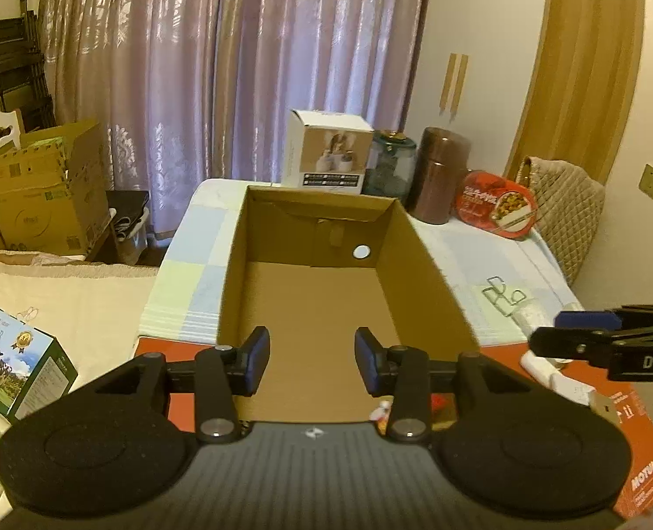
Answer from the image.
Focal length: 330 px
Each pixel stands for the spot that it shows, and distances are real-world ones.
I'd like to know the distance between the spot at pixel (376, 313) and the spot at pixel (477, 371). ~0.376 meters
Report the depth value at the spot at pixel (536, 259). ~0.653 meters
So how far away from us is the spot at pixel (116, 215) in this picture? ~1.269 meters
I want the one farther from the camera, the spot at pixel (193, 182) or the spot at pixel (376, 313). the spot at pixel (193, 182)
